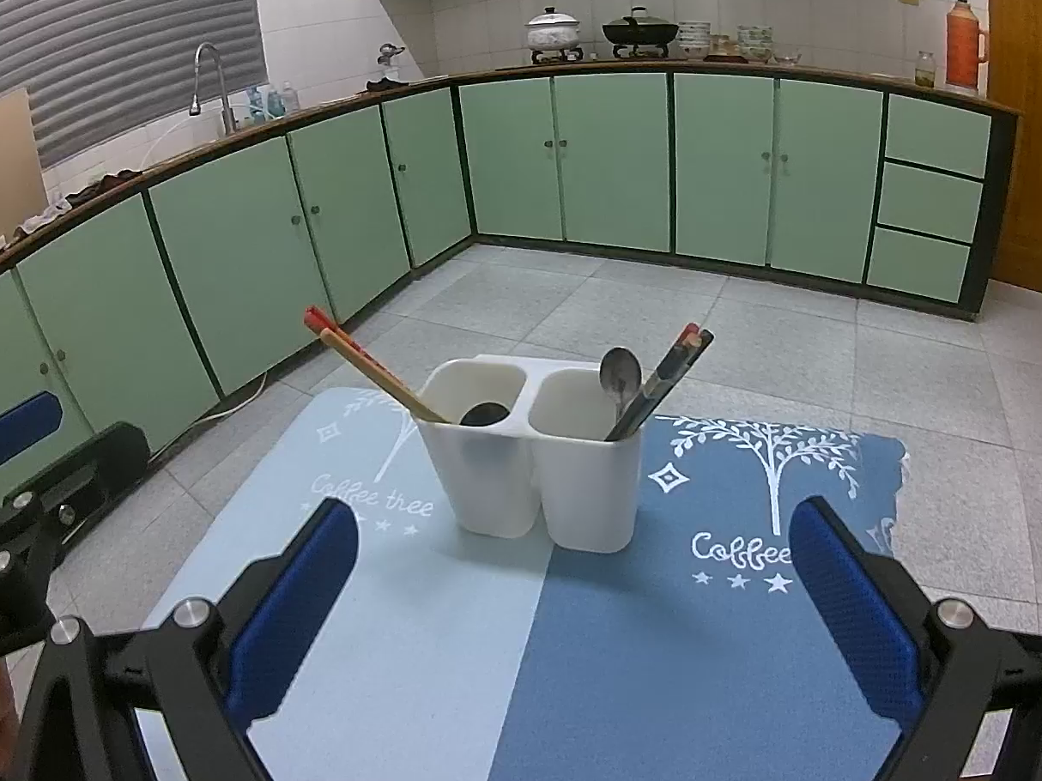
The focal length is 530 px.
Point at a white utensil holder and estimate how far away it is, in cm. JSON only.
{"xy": [551, 457], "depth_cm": 32.0}
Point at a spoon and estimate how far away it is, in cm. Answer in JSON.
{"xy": [622, 375], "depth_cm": 34.4}
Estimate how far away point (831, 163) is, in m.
1.509
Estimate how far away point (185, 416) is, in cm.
125.8
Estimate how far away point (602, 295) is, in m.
1.856
